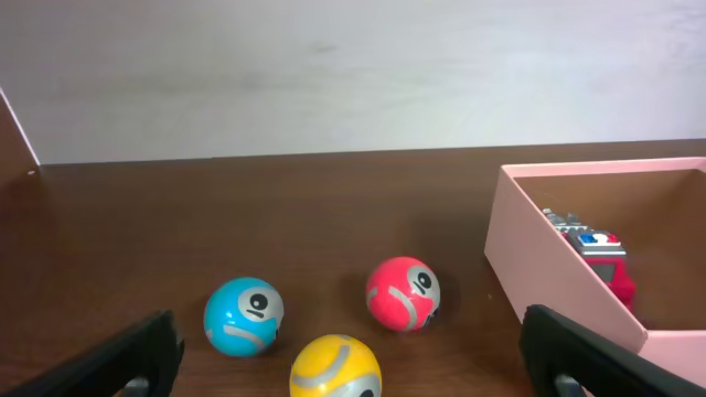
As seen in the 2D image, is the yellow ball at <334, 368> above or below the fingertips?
In the 2D image, the yellow ball at <334, 368> is below the fingertips.

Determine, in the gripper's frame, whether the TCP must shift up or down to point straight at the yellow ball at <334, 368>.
Move down.

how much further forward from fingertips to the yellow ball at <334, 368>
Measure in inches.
Still 2.9 inches.

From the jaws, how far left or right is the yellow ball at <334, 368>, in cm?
Maybe 1.1 centimeters left.

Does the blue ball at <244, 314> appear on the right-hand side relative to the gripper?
no

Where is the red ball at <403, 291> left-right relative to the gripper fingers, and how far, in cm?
Close to 3.7 centimeters right.

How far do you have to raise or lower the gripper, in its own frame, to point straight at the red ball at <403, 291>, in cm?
In the end effector's frame, the vertical correction needed to align with the red ball at <403, 291> is 10.8 centimeters down.

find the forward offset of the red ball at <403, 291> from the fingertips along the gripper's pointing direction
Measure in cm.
Estimated 14.0 centimeters.

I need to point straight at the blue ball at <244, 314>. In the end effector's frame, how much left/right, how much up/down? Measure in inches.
The gripper should go 3.0 inches left and 4.4 inches down.

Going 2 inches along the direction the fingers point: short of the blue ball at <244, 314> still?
yes

